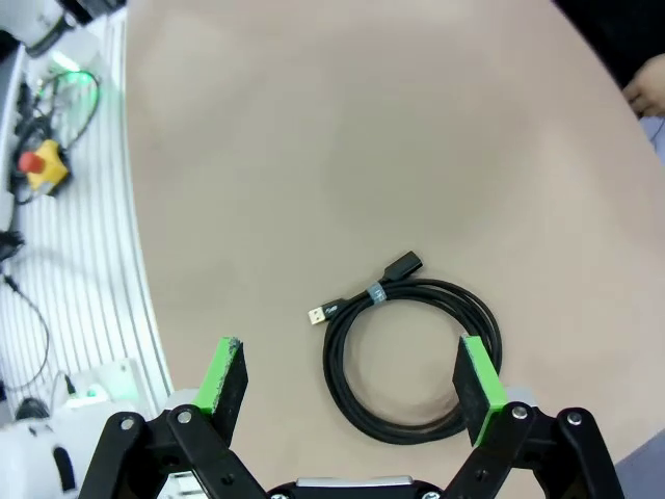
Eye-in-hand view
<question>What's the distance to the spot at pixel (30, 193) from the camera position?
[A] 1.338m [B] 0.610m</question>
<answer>B</answer>
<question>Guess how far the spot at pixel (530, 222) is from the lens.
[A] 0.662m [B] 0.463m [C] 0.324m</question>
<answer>C</answer>
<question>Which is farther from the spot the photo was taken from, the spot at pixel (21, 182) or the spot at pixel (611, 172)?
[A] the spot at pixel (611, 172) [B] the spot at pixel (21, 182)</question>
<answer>B</answer>
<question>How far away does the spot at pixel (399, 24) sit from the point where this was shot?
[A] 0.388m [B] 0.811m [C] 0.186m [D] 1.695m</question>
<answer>A</answer>
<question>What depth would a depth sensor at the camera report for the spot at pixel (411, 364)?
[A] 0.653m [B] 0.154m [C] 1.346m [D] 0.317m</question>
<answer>D</answer>
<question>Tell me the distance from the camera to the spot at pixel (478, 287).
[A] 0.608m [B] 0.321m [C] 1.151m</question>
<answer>B</answer>
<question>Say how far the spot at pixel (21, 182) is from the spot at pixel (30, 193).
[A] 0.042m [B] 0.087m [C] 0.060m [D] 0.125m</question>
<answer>C</answer>
